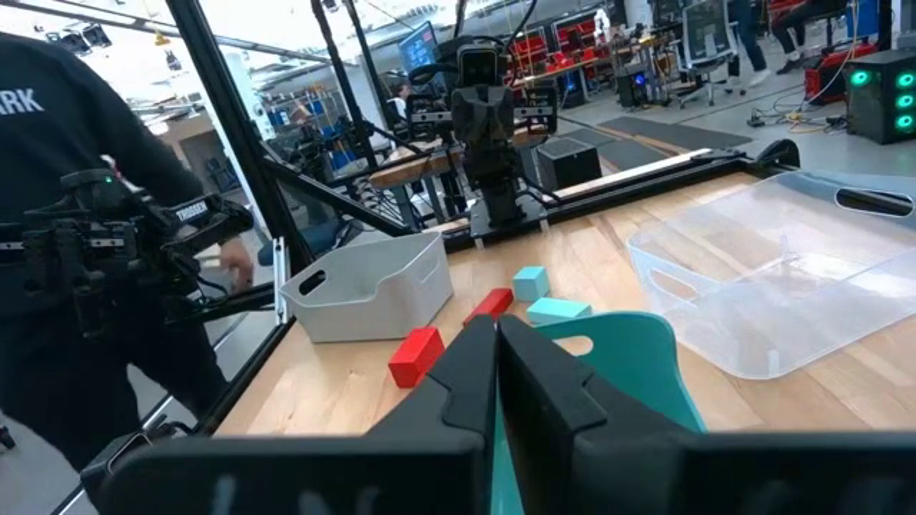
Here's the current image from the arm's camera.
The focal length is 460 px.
### Determine whether the red block near <421, 349> lies to the left or right of the gripper fingers in image coordinates.
Left.

### As the camera sees it, how much left or right, up or down, and forward or back does the cyan block near <530, 281> need to travel to get to the red block near <421, 349>?
Left 4.5 inches; down 2.4 inches; back 2.8 inches.

